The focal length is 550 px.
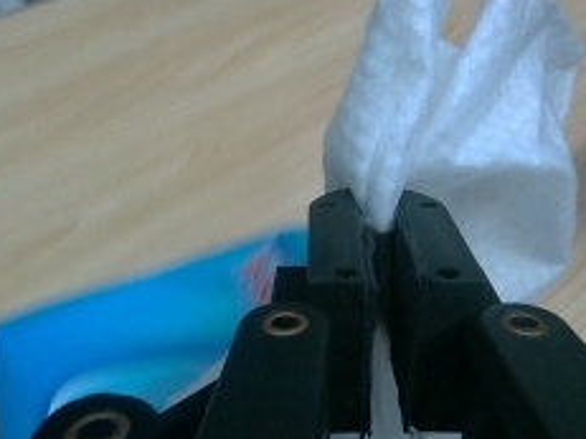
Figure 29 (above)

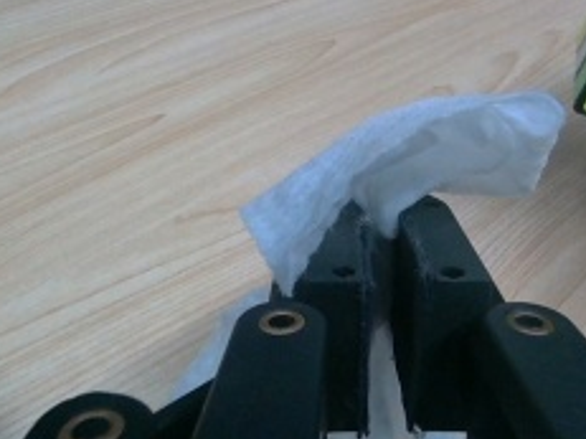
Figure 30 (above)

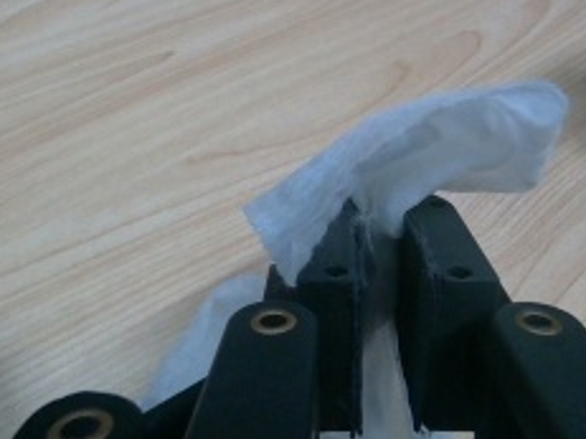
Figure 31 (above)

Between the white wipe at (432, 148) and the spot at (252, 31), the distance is 162 millimeters.
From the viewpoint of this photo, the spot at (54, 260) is 165 millimeters away.
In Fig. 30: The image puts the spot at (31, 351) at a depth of 168 millimeters.
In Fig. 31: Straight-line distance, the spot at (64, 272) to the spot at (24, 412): 40 millimeters.
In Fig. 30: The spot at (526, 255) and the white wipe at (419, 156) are 115 millimeters apart.
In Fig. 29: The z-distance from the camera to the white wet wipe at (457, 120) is 122 millimeters.
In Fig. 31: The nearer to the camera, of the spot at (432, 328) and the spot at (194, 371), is the spot at (432, 328).
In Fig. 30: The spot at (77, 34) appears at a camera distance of 287 millimeters.
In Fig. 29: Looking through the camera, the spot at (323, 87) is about 336 millimeters away.
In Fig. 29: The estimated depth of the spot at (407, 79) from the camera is 109 millimeters.
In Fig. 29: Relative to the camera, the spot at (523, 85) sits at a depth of 133 millimeters.
